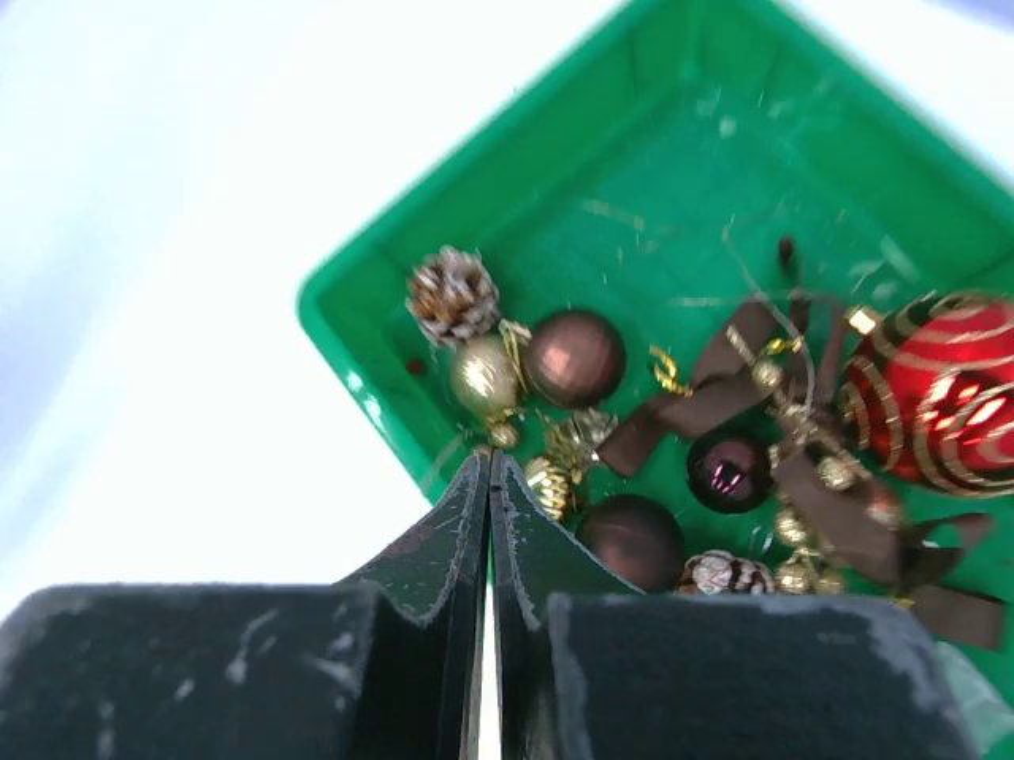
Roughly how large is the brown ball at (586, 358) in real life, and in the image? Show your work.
True size ≈ 4.4 cm
Edges: (523, 358), (625, 358)
Apparent size = 625 - 523 = 102 px
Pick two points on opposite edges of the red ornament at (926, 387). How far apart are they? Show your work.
True size ≈ 7.0 cm
Edges: (926, 296), (926, 485)
Apparent size = 485 - 296 = 189 px
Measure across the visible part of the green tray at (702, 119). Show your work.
True size ≈ 14.9 cm
Edges: (578, 47), (693, 358)
Apparent size = √((693 - 578)² + (358 - 47)²) = 332 px
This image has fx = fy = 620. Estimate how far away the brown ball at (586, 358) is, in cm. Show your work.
Distance from the camera = focal length · true size / apparent size = 620 · 4.4 / 102 = 26.7 cm
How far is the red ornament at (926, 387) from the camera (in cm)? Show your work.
Distance from the camera = focal length · true size / apparent size = 620 · 7.0 / 189 = 23.0 cm
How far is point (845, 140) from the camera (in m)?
0.267
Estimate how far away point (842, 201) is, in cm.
29.1
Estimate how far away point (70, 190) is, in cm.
39.7
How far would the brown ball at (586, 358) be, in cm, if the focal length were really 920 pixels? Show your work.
Distance from the camera = focal length · true size / apparent size = 920 · 4.4 / 102 = 39.7 cm
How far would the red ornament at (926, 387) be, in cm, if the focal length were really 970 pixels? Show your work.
Distance from the camera = focal length · true size / apparent size = 970 · 7.0 / 189 = 35.9 cm
